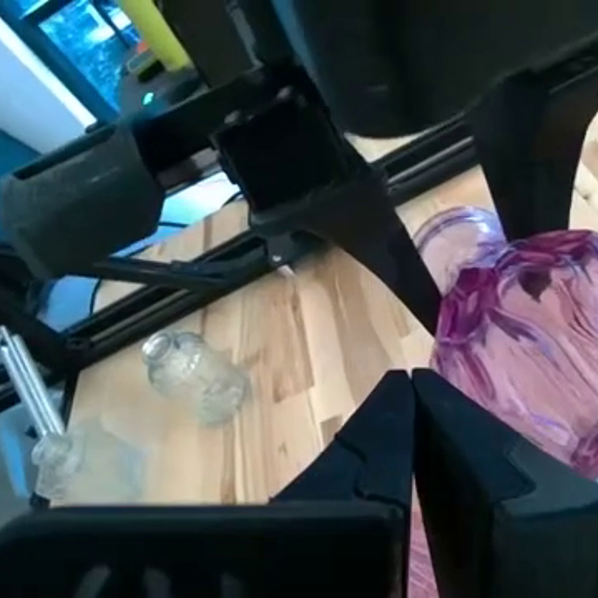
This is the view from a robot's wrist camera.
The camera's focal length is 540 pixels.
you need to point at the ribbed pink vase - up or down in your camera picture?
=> up
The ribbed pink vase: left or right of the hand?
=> right
